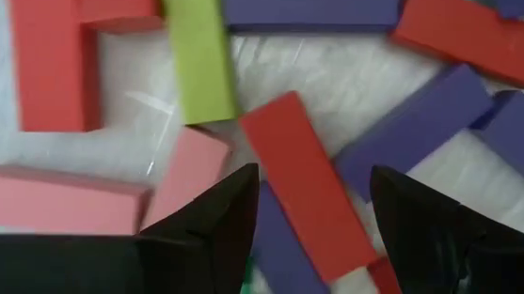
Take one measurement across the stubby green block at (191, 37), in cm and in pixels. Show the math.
Real size ≈ 2.3 cm
Edge pixels: (172, 40), (225, 32)
Size in the image = √((225 − 172)² + (40 − 32)²) = 54 px
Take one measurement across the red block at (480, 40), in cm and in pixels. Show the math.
Real size ≈ 2.4 cm
Edge pixels: (472, 63), (492, 10)
Size in the image = √((492 − 472)² + (63 − 10)²) = 57 px
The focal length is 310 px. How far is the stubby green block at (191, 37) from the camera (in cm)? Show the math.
Depth = focal length × real size ÷ size in the image = 310 × 2.3 ÷ 54 = 13.2 cm
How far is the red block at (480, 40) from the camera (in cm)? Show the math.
Depth = focal length × real size ÷ size in the image = 310 × 2.4 ÷ 57 = 13.1 cm
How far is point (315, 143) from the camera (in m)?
0.136
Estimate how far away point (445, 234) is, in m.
0.063
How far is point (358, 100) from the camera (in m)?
0.150
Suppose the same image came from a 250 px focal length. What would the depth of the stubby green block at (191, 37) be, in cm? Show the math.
Depth = focal length × real size ÷ size in the image = 250 × 2.3 ÷ 54 = 10.6 cm
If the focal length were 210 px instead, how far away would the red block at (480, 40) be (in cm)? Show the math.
Depth = focal length × real size ÷ size in the image = 210 × 2.4 ÷ 57 = 8.8 cm
